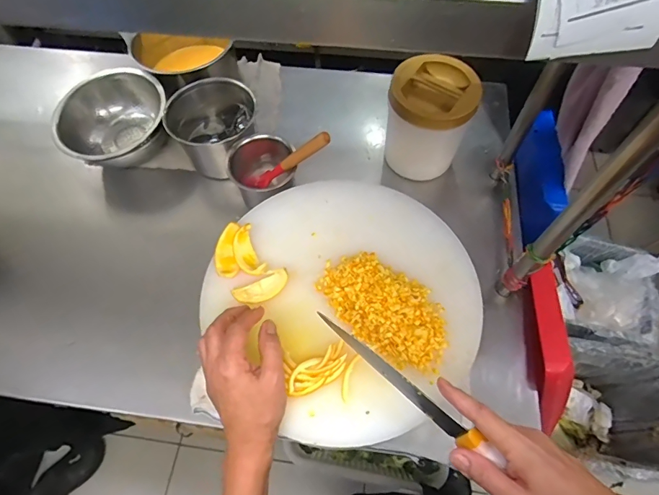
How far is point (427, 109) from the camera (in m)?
0.632
